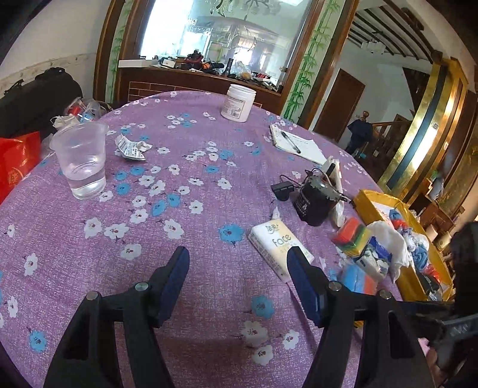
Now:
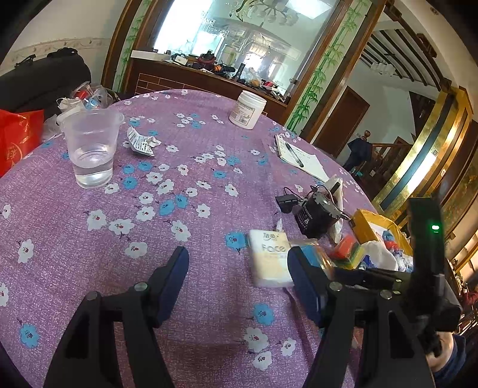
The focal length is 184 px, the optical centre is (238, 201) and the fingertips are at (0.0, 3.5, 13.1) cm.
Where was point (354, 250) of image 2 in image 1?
[359, 233]
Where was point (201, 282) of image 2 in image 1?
[196, 278]
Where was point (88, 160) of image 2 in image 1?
[82, 172]
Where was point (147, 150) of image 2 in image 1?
[138, 155]
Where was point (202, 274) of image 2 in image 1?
[196, 270]
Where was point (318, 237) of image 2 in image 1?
[319, 222]
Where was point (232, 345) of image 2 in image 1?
[229, 340]
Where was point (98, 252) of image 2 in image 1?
[95, 257]
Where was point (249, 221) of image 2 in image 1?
[244, 212]
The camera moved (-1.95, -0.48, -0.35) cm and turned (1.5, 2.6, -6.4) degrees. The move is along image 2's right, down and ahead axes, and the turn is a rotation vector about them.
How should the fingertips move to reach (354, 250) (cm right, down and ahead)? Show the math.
Match in image 1: (359, 233)
Lens distortion: too large to triangulate
Depth by eye ≈ 25.5 cm
Right of the camera ≈ 19.4 cm
Down from the camera ≈ 8.3 cm
Offset = (right, down, depth) − fingertips = (19.4, 8.3, 25.5) − (0.0, 3.5, 13.1) = (19.4, 4.8, 12.4) cm
Is that point where the fingertips would close? no
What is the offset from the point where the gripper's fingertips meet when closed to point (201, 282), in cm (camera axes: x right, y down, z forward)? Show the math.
Match in image 1: (196, 278)
Lens distortion: too large to triangulate
Depth by eye ≈ 15.1 cm
Right of the camera ≈ -3.3 cm
Down from the camera ≈ 7.3 cm
Offset = (right, down, depth) − fingertips = (-3.3, 7.3, 15.1) − (0.0, 3.5, 13.1) = (-3.3, 3.8, 2.0) cm
Is that point where the fingertips would close? no
